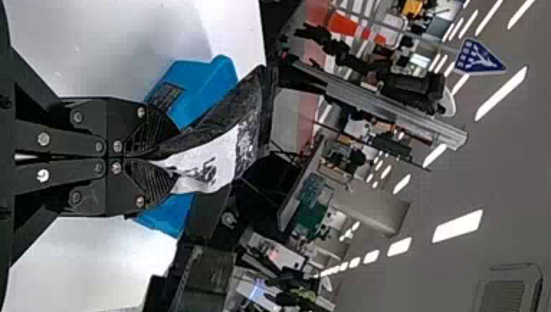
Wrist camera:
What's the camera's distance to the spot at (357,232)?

The estimated depth of the spot at (357,232) from the camera is 8.62 meters.

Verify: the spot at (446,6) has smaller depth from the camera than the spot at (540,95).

no

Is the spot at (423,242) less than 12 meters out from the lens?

yes

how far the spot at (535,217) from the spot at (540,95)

The spot at (540,95) lies at a distance from the spot at (535,217) of about 1.86 meters.

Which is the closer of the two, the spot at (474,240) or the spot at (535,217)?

Comparing how far the spot at (474,240) and the spot at (535,217) are from the camera, the nearer is the spot at (535,217).

